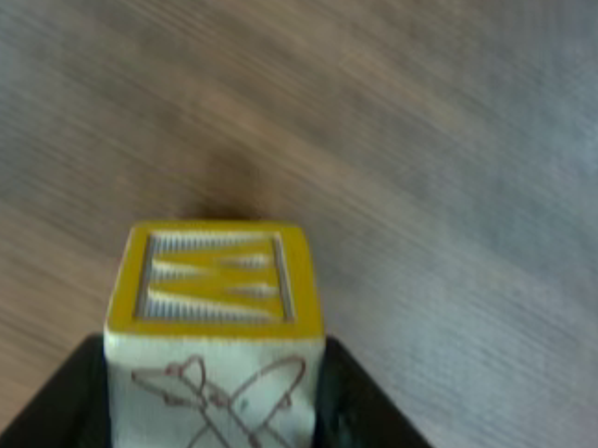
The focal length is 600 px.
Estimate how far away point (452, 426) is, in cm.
13.5
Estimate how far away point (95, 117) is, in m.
0.105
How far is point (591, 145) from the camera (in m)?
0.097
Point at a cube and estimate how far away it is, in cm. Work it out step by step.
Pixel: (213, 324)
Edge pixels: (106, 349), (323, 349)
Size in the image = 323 - 106 = 217 px
Actual size ~ 2.8 cm
Distance from the camera = focal length * actual size / size in the image = 600 * 2.8 / 217 = 7.7 cm
